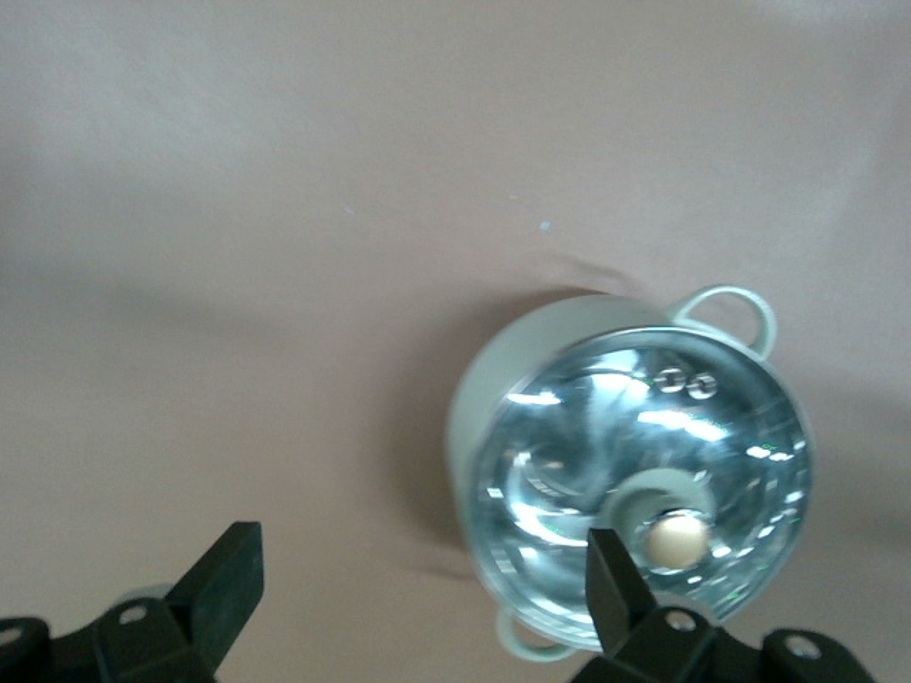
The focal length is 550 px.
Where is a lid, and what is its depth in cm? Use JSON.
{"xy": [709, 441], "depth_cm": 40.1}
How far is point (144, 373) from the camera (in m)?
0.462
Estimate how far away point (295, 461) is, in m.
0.492
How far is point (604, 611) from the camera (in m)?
0.132
